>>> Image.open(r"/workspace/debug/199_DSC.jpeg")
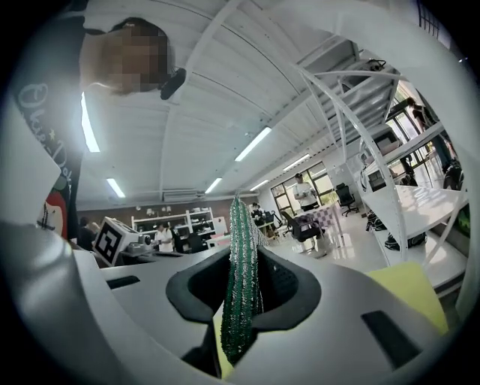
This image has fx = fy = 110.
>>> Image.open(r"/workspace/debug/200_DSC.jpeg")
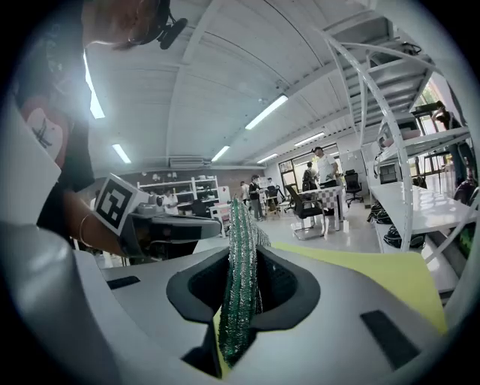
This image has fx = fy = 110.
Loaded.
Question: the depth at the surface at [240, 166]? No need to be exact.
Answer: Roughly 516 cm from the viewpoint.

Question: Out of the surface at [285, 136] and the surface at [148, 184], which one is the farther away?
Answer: I think the surface at [285, 136].

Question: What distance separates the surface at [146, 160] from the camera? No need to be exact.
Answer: Looks like 323 cm.

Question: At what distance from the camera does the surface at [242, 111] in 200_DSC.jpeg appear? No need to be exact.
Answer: 247 cm or so.

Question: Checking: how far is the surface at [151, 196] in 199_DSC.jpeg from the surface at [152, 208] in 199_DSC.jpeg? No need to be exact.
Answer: That's roughly 51 cm.

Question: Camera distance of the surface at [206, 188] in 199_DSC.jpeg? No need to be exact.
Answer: It's about 485 cm away.

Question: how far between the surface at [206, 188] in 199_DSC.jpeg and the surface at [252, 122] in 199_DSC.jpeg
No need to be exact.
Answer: About 346 cm apart.

